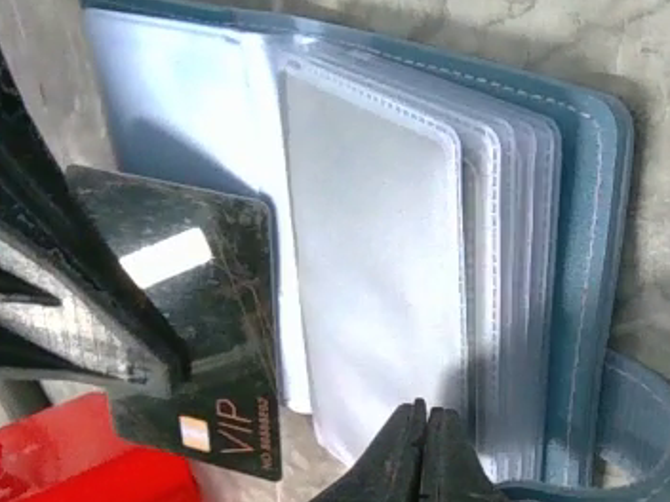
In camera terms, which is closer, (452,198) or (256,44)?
(452,198)

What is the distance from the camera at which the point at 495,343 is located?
132mm

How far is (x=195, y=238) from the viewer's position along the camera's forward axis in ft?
0.69

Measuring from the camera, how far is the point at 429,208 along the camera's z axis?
0.439 feet

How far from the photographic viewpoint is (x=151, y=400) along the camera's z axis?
234 millimetres

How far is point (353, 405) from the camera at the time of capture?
17.9cm

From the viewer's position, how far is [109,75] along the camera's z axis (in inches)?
8.47

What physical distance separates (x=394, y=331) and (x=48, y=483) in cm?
21.8

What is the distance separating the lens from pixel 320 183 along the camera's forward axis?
0.16 meters

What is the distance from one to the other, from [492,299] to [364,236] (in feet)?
0.11

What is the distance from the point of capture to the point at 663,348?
12.1cm

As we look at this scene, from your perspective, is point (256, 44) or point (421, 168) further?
point (256, 44)

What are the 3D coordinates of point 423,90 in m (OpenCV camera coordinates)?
(0.015, -0.026, 0.136)

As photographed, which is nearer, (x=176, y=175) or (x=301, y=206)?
(x=301, y=206)

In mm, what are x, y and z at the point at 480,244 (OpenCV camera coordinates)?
(23, -1, 128)

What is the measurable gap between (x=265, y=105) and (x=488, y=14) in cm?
6.2

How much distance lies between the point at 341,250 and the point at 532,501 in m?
0.07

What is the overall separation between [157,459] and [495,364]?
240 millimetres

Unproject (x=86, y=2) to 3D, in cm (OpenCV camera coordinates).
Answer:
(-5.8, -5.9, 21.5)

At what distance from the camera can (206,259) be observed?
8.24 inches

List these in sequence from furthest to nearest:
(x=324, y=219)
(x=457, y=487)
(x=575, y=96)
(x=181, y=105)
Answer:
1. (x=181, y=105)
2. (x=324, y=219)
3. (x=575, y=96)
4. (x=457, y=487)

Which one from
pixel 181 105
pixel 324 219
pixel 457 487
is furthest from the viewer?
pixel 181 105

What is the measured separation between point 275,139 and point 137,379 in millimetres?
81
